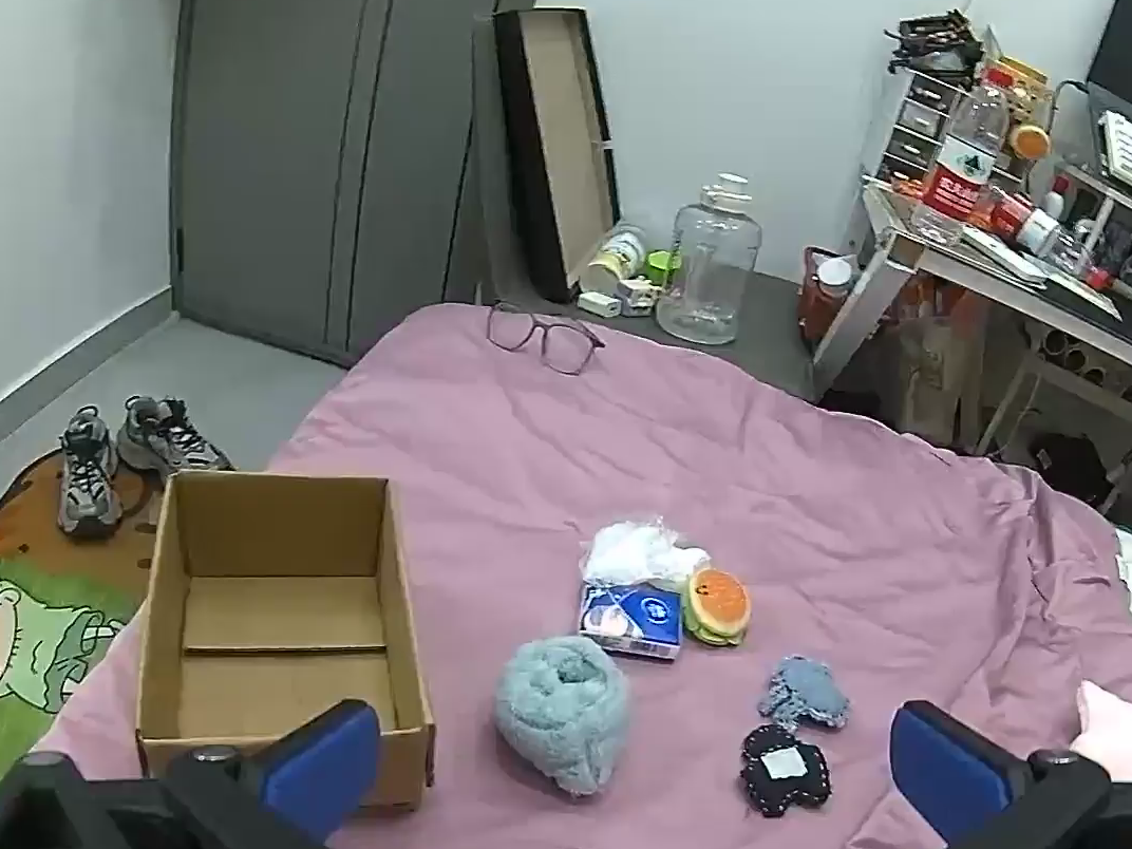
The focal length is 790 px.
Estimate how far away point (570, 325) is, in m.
0.873
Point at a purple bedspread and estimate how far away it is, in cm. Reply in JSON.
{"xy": [948, 580], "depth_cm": 71.3}
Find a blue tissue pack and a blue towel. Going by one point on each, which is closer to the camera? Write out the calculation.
Blue tissue pack: pixel (620, 618), depth ~ 56.4 cm
Blue towel: pixel (561, 703), depth ~ 45.3 cm
Comparison: 45.3 < 56.4
Closer: blue towel
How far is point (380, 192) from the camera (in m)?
1.390
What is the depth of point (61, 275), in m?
1.209
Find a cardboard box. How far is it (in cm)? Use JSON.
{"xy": [279, 608], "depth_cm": 50.8}
